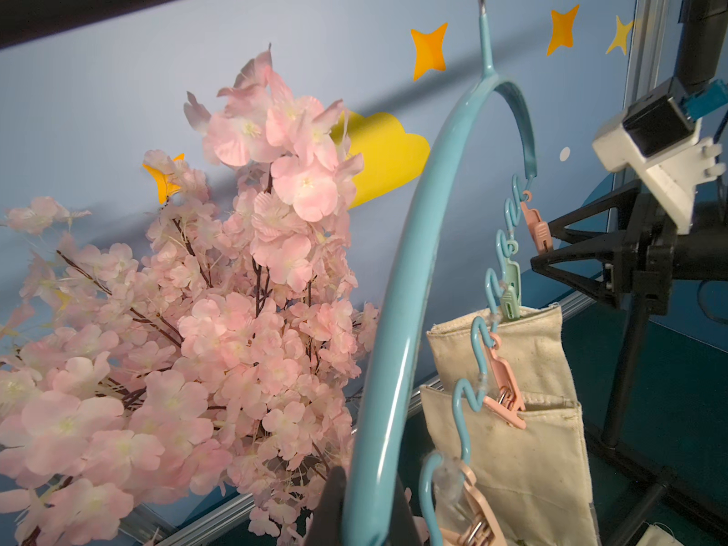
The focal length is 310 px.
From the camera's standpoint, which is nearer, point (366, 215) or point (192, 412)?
point (192, 412)

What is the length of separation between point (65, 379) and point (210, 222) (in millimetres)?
182

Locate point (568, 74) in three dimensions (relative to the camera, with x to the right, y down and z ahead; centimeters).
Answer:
(36.4, -32.8, 57.9)

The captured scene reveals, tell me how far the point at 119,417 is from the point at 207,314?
0.316ft

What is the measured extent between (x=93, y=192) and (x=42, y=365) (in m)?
0.22

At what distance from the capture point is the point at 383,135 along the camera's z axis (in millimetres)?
470

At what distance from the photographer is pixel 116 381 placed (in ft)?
0.72

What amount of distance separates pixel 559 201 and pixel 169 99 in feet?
2.38

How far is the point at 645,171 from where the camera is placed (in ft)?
0.70

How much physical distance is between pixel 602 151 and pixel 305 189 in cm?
21.7

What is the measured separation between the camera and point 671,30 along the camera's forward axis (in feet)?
1.88

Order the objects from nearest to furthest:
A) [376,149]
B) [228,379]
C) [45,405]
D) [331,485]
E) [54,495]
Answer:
[331,485]
[54,495]
[45,405]
[228,379]
[376,149]

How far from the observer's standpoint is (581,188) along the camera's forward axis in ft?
2.28

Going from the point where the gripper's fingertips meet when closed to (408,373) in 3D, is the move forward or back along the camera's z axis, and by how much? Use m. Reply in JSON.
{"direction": "back", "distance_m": 0.029}

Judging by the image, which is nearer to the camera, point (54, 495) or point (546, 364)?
point (54, 495)

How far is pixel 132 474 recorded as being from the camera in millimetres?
152

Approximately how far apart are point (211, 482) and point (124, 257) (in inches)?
9.34

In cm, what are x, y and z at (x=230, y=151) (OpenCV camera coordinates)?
(-7.2, -6.0, 16.7)

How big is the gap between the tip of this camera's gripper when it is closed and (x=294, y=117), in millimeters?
155

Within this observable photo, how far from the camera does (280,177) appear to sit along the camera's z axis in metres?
0.16

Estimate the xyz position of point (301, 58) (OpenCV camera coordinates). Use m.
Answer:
(-0.078, -0.246, 0.397)

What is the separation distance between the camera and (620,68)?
62.1 cm

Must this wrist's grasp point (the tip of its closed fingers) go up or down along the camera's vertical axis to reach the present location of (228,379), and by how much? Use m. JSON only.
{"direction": "down", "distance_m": 0.021}

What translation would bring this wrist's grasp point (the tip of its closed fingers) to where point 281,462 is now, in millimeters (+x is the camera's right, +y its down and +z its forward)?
(-88, 134, 224)

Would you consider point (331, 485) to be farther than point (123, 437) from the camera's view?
No

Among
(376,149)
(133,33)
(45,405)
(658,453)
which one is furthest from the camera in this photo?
(658,453)

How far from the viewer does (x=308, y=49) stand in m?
0.40
